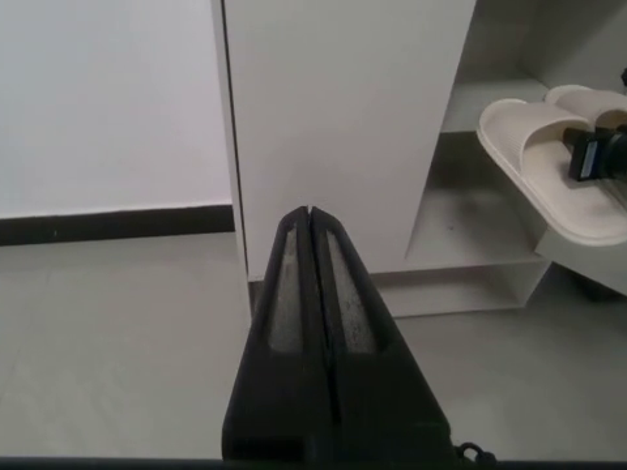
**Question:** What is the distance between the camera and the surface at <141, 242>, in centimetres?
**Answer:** 80.5 cm

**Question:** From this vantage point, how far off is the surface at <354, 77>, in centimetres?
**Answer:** 43.4 cm

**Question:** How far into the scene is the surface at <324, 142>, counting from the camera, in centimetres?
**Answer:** 47.9 cm

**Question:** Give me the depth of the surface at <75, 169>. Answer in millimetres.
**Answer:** 713 mm

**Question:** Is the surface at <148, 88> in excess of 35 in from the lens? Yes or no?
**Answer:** no

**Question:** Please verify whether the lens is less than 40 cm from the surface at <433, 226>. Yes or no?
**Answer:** no

